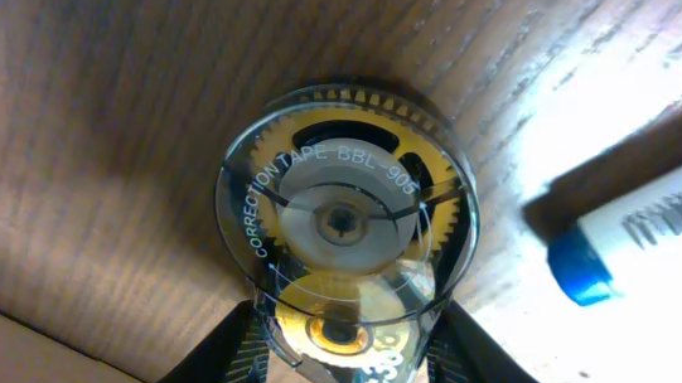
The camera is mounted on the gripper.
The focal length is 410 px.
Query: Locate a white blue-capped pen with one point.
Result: x=658, y=211
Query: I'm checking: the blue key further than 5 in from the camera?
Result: No blue key in view, so I can't say.
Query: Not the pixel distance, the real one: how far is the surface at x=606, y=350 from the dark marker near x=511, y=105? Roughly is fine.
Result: I don't see a dark marker.
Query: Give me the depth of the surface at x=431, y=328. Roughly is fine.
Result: 3 in
